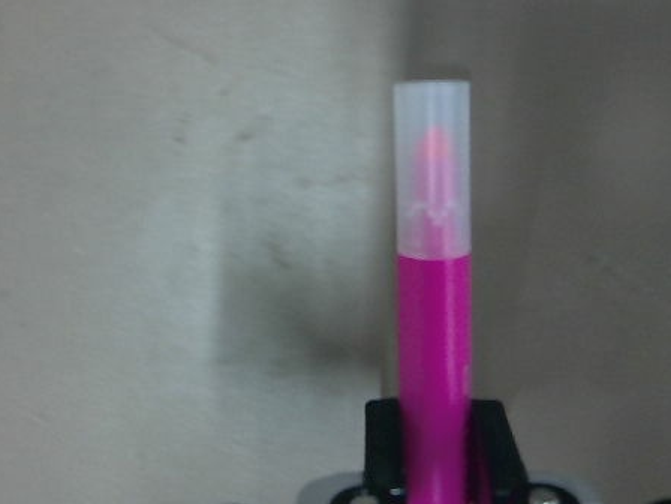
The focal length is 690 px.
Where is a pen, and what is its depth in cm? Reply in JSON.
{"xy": [430, 108], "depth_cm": 13.9}
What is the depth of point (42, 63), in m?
0.162
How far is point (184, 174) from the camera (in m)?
0.165
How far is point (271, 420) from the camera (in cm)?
17.3
